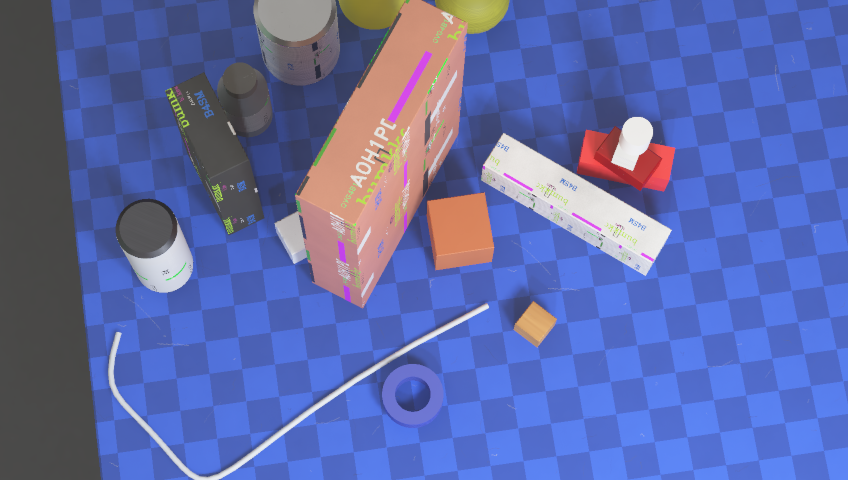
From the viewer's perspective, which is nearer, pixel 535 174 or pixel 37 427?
pixel 535 174

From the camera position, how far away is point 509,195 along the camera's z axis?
178.1cm

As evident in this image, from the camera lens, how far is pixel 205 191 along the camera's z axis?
1.784m

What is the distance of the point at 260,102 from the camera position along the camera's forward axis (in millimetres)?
1732

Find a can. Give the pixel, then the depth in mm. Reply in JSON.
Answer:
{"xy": [298, 38], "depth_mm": 1707}

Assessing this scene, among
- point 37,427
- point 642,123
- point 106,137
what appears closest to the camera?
point 642,123

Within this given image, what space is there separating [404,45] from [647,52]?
38.2cm

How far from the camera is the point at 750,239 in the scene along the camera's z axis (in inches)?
69.97

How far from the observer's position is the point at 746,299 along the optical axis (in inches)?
69.39

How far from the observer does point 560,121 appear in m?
1.805

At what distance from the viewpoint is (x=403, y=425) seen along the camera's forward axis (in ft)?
5.653

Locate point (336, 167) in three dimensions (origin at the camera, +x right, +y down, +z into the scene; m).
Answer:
(-0.068, -0.056, 1.492)

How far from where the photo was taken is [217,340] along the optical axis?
1.748 metres

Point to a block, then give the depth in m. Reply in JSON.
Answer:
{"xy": [460, 231], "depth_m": 1.722}

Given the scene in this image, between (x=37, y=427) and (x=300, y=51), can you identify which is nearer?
(x=300, y=51)

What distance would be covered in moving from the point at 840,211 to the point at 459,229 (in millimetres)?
361

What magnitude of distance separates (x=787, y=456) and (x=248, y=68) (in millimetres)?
595

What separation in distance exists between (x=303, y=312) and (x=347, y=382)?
78 millimetres

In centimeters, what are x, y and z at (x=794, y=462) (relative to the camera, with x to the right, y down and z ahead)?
(33.3, 20.0, 172.4)
